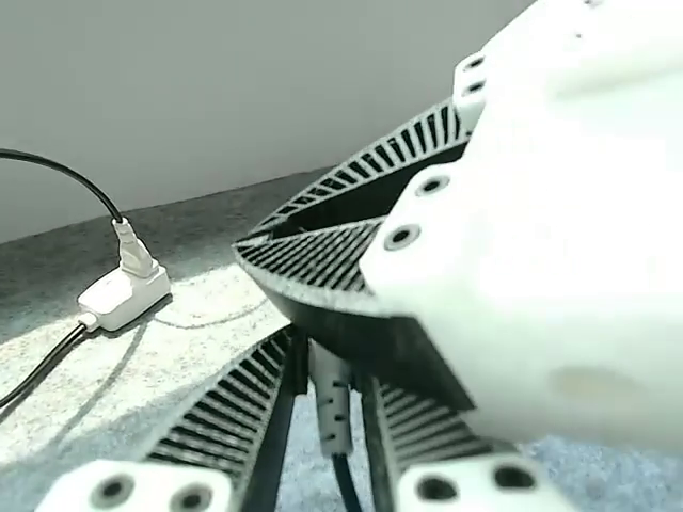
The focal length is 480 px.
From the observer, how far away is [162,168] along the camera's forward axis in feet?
1.359

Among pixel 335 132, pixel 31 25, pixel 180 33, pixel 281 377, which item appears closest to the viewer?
pixel 281 377

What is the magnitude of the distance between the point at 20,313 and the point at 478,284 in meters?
0.327

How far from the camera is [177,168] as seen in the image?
0.421 m

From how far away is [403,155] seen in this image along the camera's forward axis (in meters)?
0.111

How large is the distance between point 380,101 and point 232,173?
0.583ft

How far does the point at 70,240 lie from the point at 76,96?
109 mm

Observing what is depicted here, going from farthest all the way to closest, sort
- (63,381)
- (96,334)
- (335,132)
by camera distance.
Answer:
1. (335,132)
2. (96,334)
3. (63,381)

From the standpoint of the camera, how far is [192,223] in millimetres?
410

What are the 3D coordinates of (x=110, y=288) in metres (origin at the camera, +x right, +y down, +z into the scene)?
(-0.140, 0.020, 0.294)

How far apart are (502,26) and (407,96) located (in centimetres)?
14.9

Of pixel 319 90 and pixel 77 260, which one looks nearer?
pixel 77 260

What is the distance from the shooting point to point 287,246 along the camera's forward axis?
108 mm

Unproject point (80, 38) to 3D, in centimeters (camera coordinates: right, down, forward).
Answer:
(-18.2, -15.2, 33.7)

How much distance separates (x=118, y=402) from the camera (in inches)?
9.61

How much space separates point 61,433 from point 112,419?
0.88 inches

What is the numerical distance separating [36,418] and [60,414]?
10 mm

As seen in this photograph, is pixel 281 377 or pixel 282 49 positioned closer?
pixel 281 377

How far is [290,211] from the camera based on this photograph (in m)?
0.127

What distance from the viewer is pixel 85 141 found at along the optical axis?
0.371m

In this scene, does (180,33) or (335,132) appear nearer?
(180,33)

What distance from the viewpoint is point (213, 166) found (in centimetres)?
43.9

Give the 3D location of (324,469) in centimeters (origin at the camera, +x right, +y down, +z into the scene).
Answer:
(-0.7, 9.5, 21.5)
